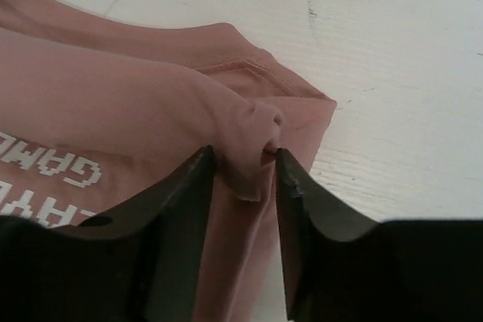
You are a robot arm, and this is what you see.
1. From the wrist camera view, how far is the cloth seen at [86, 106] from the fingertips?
7.4 centimeters
